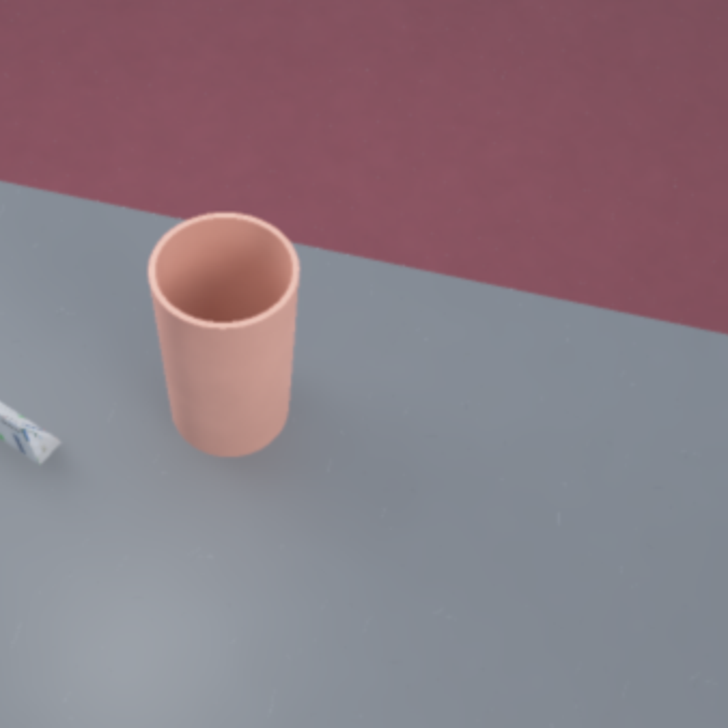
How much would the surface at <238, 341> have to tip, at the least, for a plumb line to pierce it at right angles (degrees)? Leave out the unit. 90
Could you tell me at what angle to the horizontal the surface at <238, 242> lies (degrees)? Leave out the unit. 90
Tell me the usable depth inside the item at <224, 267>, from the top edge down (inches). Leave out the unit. 6.9
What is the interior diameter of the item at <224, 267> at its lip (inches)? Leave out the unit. 3.7
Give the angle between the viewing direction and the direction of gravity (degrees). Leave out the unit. 34
